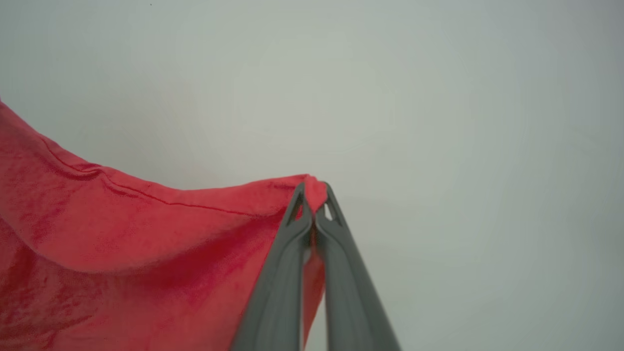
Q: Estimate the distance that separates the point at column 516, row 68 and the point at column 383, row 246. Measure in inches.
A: 13.0
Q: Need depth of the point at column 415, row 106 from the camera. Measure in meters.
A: 0.364
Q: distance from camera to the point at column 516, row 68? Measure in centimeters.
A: 32.4
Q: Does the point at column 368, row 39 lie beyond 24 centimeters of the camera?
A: Yes
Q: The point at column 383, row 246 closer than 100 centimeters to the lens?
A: Yes
